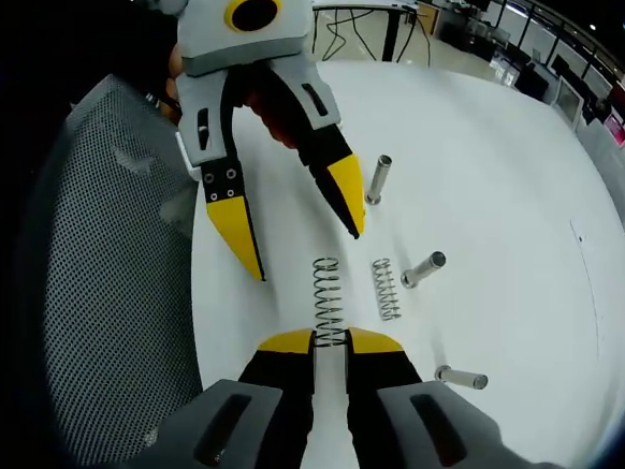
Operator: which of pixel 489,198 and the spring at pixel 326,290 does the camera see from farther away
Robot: Pixel 489,198
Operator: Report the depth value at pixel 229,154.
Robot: 11.1 cm
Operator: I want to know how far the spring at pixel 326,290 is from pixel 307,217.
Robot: 7.3 cm
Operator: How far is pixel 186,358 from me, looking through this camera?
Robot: 18.1 cm
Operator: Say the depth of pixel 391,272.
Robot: 19.0 cm
